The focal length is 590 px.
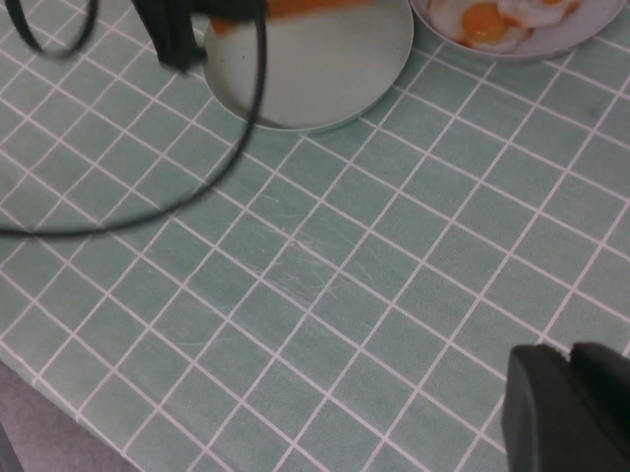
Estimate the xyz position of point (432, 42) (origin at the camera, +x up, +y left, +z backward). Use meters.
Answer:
(0.168, -0.102, -0.519)

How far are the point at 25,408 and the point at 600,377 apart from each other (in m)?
1.42

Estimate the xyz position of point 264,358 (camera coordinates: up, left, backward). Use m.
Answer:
(-0.090, 0.037, -0.435)

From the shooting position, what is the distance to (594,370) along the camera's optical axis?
0.10 metres

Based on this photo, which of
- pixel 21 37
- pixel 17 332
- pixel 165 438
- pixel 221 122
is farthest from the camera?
pixel 21 37

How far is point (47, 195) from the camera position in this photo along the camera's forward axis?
1.737 ft

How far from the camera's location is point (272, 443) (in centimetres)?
41.0

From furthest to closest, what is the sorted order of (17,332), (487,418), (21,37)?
(21,37)
(17,332)
(487,418)

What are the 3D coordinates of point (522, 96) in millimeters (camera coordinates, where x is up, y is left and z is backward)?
(112, -167, -482)

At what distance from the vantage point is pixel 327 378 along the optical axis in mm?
420

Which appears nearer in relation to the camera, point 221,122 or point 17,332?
point 17,332

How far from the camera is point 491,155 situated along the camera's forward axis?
0.47 meters

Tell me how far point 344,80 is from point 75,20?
294 mm

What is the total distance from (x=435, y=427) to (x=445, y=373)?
3.6 centimetres

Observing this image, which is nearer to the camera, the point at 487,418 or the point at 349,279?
the point at 487,418

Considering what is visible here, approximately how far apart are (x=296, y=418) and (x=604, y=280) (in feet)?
0.77

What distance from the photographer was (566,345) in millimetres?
400

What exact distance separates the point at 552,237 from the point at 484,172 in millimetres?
72

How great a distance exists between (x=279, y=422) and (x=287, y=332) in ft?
0.21

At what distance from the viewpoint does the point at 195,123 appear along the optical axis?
1.744ft

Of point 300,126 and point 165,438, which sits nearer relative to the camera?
point 165,438

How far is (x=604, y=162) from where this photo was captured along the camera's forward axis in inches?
17.59

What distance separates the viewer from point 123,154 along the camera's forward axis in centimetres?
53.3
